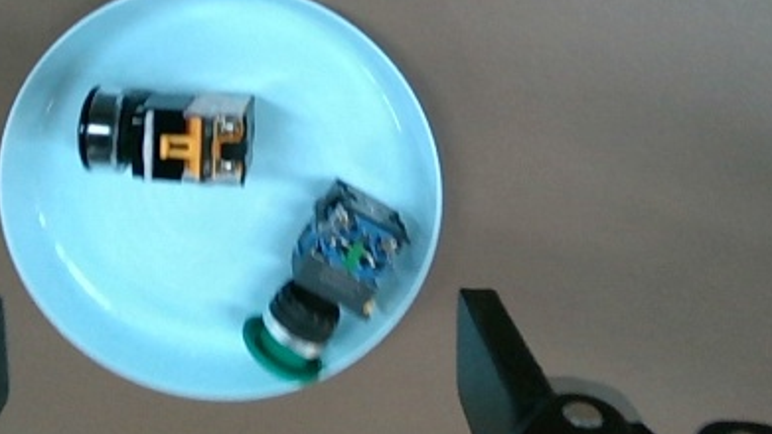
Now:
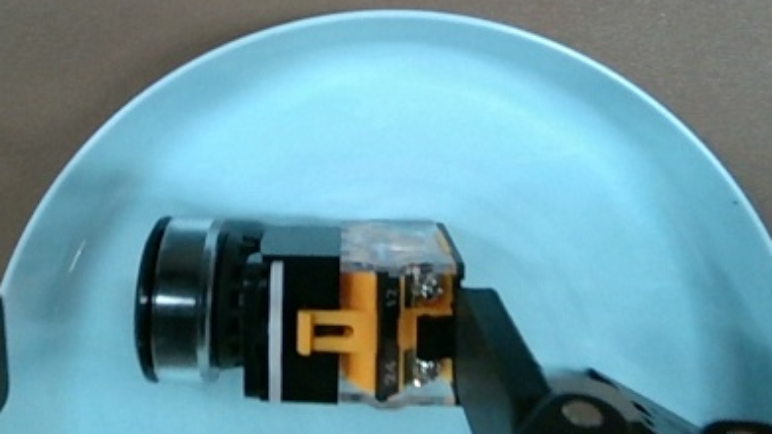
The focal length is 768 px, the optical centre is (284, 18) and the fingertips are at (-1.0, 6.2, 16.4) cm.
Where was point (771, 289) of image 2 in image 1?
[424, 137]
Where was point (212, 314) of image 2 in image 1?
[117, 136]
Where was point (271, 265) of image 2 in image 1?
[146, 112]
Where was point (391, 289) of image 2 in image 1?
[209, 127]
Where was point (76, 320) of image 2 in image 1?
[48, 139]
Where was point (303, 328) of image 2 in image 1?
[163, 144]
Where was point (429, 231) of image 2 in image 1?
[245, 100]
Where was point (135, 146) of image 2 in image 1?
[81, 46]
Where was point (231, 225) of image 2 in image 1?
[132, 91]
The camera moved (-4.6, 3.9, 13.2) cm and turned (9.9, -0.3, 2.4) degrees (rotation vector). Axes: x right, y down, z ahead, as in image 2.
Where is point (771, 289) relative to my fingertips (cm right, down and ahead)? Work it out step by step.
Match in image 1: (424, 137)
Lens distortion: small
Corrected for the turn = (424, 137) rotated by (-9.9, 0.3, -2.4) degrees = (442, 272)
Disparity in x = 442 - 771 = -329 px
Pixels from centre = 442 - 284 = 158 px
Depth = (focal length * move right - pixels from centre * move ahead) / disparity = (768 * (-4.6) - 158 * 13.2) / (-329) = (-3532.8 - 2085.6) / (-329) = -5618.4 / (-329) = 17.1 cm
Right of the camera: about 11.0 cm
Down from the camera: about 6.1 cm
From the fingertips = (right, down, depth) - fingertips = (11.0, 6.1, 17.1) - (-1.0, 6.2, 16.4) = (12.0, -0.1, 0.7) cm
Would closing now pinch that exact spot? no
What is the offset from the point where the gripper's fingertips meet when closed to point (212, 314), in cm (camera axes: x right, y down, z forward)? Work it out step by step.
Match in image 1: (117, 136)
Lens distortion: small
Corrected for the turn = (117, 136) rotated by (-9.9, 0.3, -2.4) degrees = (122, 284)
Disparity in x = 122 - 212 = -90 px
Pixels from centre = 122 - 284 = -162 px
Depth = (focal length * move right - pixels from centre * move ahead) / disparity = (768 * (-4.6) - (-162) * 13.2) / (-90) = (-3532.8 - (-2138.4)) / (-90) = -1394.4 / (-90) = 15.5 cm
Right of the camera = (x - centre x) * depth / focal length = (212 - 284) * 15.5 / 768 = -1.5 cm
Down from the camera = (y - centre y) * depth / focal length = (314 - 18) * 15.5 / 768 = 6.0 cm
From the fingertips = (right, down, depth) - fingertips = (-1.5, 6.0, 15.5) - (-1.0, 6.2, 16.4) = (-0.5, -0.2, -0.9) cm
Would closing now pinch that exact spot? yes
